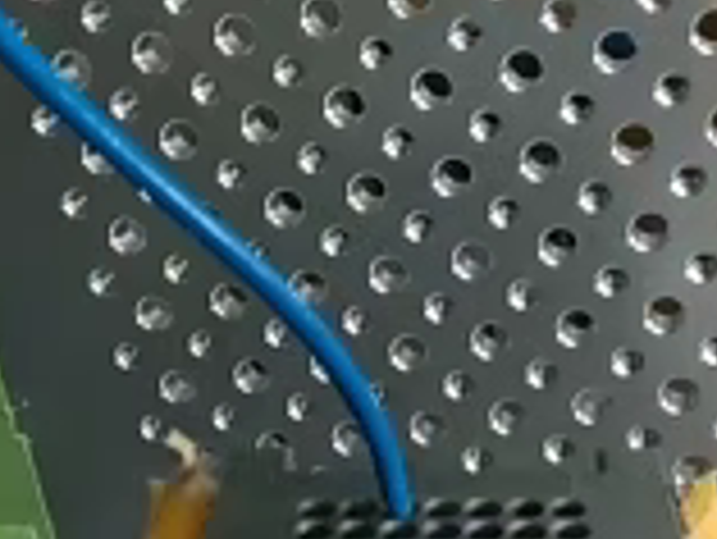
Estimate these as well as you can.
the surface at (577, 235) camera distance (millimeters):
303
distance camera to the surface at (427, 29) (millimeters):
295
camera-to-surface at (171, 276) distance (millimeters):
331
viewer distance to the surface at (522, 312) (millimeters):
313
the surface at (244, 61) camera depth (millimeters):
306
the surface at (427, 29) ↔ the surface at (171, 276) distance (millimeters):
87
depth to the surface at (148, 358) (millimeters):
339
